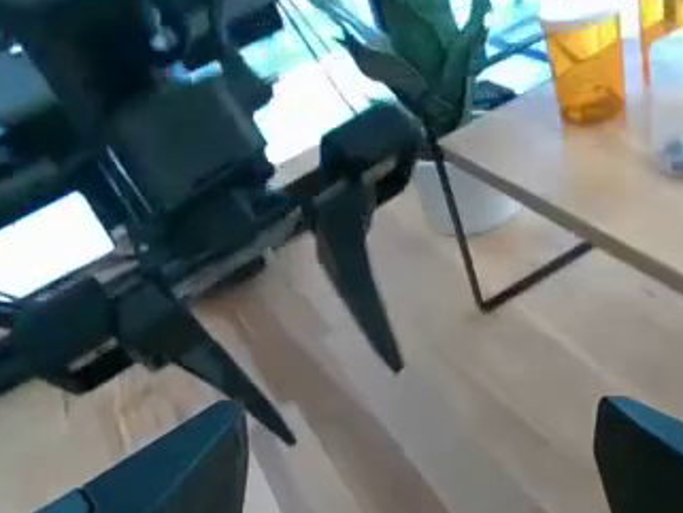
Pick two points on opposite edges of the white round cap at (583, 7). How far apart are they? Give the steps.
Real span ≈ 4.4 cm
Endpoints: (538, 16), (619, 0)
Span in pixels = √((619 − 538)² + (16 − 0)²) = 83 px
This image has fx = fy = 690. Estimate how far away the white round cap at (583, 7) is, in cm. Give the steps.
Depth = focal length × real span ÷ span in pixels = 690 × 4.4 ÷ 83 = 36.6 cm
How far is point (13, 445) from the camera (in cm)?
58.9
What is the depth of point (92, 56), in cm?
26.4
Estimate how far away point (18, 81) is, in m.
1.01
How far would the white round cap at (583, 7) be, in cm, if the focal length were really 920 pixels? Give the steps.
Depth = focal length × real span ÷ span in pixels = 920 × 4.4 ÷ 83 = 48.8 cm
